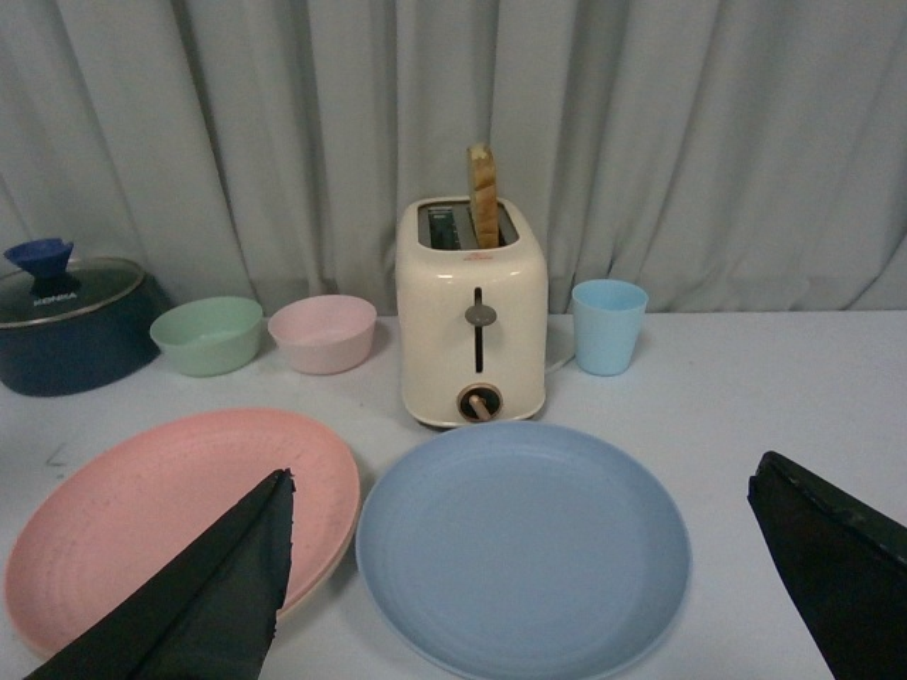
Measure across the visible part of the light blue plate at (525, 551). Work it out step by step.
True span ~ 21.8 cm
Edge pixels: (356, 551), (689, 551)
Span in pixels = 689 - 356 = 333 px
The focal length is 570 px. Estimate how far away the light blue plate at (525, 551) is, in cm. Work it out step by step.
Depth = focal length * true span / span in pixels = 570 * 21.8 / 333 = 37.3 cm
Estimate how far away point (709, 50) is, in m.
0.538
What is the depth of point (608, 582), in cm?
37.2
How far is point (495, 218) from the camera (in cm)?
50.8
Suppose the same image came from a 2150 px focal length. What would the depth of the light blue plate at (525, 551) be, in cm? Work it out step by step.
Depth = focal length * true span / span in pixels = 2150 * 21.8 / 333 = 140.8 cm
